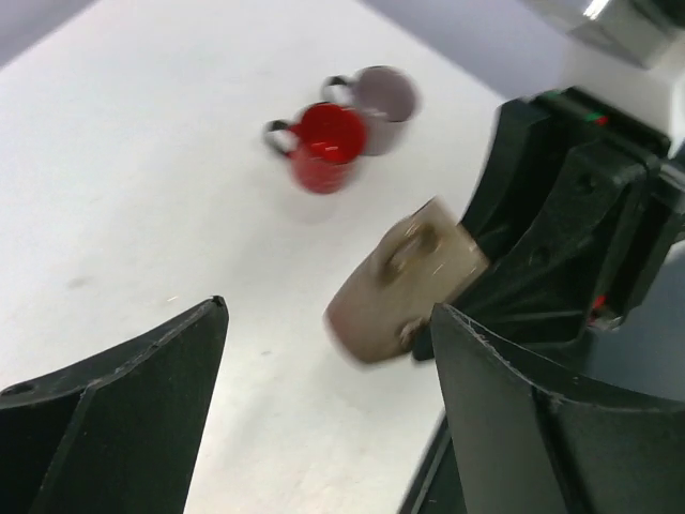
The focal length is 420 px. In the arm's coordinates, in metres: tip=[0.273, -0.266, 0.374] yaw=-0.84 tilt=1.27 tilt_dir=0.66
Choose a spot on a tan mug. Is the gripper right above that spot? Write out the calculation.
Tan mug: pixel (426, 259)
Spot straight below the gripper: (262, 389)
Error right in the image ≈ 0.051 m
Error up in the image ≈ 0.034 m
Image right, in the arm's axes = (cos(yaw), sin(yaw)) = (cos(-0.84), sin(-0.84)) = (0.667, -0.745)
Image up, in the arm's axes = (-sin(yaw), cos(yaw)) = (0.745, 0.667)
Move = error right * image right + error up * image up = 0.051 * (0.667, -0.745) + 0.034 * (0.745, 0.667) = (0.059, -0.015) m
New position = tip + move = (0.273, -0.266) + (0.059, -0.015) = (0.332, -0.281) m
Distance to move = sqrt(0.059^2 + (-0.015)^2) = 0.061 m
Lined up (within 0.02 m)? 0.061 >= 0.02, so no
